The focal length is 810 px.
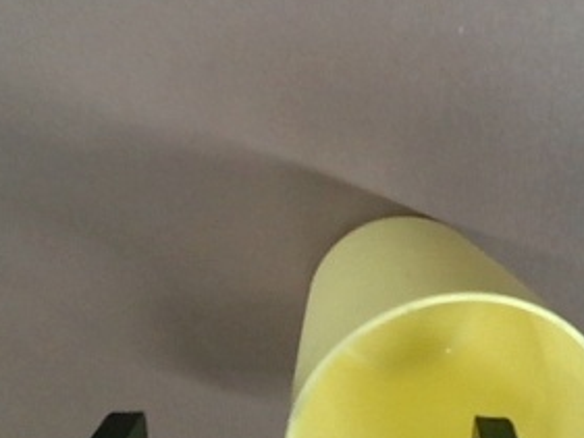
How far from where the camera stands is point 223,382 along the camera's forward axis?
26.1cm

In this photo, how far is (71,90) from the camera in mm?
229

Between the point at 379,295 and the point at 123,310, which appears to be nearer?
the point at 379,295

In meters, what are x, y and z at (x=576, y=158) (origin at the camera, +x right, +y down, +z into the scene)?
(0.087, -0.018, 0.240)

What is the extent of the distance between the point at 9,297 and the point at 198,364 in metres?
0.060

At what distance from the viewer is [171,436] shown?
0.877ft

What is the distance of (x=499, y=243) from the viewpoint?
0.815 feet

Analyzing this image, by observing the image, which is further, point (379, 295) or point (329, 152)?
point (329, 152)

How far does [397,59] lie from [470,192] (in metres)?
0.047

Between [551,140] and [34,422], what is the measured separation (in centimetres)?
18.4

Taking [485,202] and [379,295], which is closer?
[379,295]

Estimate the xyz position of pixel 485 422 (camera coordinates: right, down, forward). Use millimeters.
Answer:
(37, 38, 152)

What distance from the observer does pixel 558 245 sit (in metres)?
0.249

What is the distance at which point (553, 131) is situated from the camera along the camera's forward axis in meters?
0.237

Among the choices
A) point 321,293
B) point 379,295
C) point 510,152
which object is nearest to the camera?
point 379,295

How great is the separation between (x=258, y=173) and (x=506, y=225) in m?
0.078

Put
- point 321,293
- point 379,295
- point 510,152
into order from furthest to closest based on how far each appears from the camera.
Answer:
point 510,152 > point 321,293 > point 379,295

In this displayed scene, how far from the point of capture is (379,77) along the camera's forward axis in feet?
0.757

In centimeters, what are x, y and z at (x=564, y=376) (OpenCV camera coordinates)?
(6.7, 3.9, 19.4)

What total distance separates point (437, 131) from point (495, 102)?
0.76 inches

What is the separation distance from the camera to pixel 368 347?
253mm

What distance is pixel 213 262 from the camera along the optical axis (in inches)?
9.75

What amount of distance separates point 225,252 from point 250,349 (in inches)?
1.33
